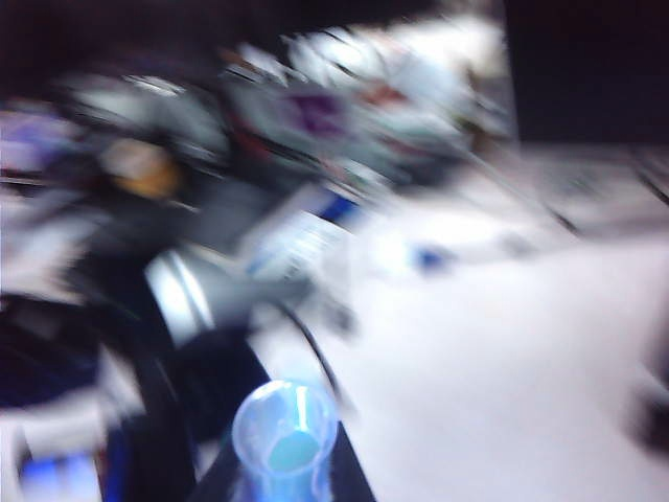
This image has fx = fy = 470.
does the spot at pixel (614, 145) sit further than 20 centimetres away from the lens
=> Yes
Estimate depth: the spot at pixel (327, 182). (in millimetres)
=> Approx. 791 millimetres
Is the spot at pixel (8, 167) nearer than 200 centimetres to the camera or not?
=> Yes
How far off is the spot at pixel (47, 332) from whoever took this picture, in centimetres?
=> Approx. 29.1 centimetres
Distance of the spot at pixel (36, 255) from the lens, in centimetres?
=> Approx. 101.5 centimetres
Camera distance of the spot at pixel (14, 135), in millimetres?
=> Approx. 1159 millimetres
